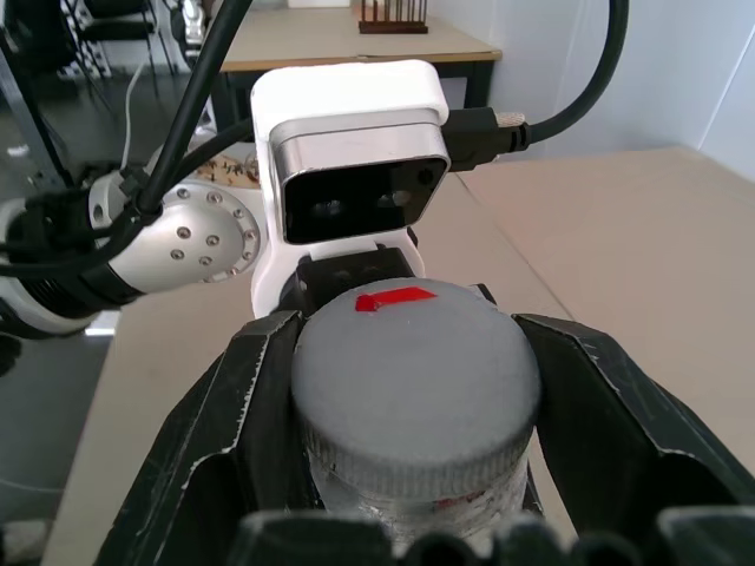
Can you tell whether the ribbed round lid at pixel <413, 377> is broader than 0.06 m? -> Nope
